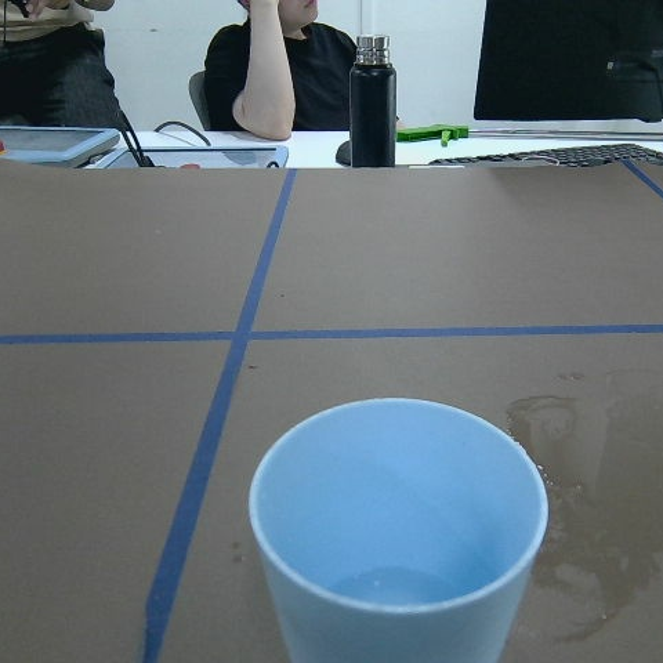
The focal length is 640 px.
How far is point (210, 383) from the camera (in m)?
0.36
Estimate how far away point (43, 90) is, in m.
1.52
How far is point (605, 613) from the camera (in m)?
0.23
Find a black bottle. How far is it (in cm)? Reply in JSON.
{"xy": [372, 105], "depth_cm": 94.2}
